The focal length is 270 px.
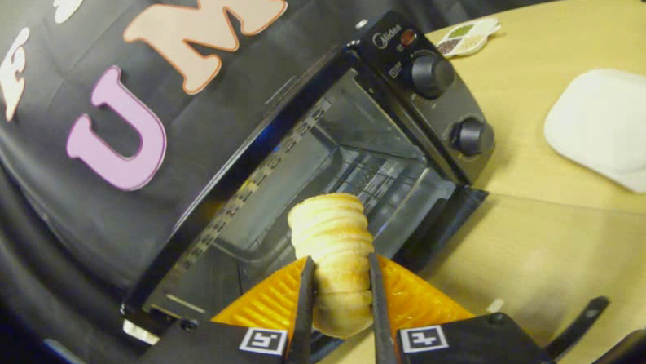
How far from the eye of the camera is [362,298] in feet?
0.388

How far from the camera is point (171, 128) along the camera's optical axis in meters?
0.572

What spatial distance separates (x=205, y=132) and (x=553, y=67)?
2.353 ft

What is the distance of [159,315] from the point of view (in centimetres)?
15.5

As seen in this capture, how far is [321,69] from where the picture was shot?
15.2 centimetres

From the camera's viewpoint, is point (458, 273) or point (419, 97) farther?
point (458, 273)

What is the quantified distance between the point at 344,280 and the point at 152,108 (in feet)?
2.134

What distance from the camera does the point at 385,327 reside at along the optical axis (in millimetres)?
78

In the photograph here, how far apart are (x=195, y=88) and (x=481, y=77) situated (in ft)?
1.997

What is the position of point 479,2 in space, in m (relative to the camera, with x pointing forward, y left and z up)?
(0.615, -0.551, 0.720)

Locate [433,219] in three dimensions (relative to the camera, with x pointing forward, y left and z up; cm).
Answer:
(22.8, -10.0, -4.1)

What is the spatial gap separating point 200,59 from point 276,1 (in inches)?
10.14

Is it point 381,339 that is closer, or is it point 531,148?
point 381,339

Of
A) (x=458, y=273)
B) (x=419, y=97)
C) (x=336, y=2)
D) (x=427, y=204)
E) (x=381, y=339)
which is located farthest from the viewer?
(x=336, y=2)

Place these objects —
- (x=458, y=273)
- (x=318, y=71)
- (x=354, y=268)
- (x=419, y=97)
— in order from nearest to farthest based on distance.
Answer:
1. (x=354, y=268)
2. (x=318, y=71)
3. (x=419, y=97)
4. (x=458, y=273)

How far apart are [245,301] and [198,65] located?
0.633 m

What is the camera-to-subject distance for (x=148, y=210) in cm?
62.4

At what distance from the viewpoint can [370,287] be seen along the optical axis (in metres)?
0.127

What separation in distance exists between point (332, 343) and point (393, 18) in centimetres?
32.0

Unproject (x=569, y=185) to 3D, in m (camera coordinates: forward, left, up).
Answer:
(0.164, -0.219, -0.012)

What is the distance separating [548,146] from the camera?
201 millimetres

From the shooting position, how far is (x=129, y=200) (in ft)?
1.964

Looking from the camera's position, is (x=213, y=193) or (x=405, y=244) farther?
(x=405, y=244)
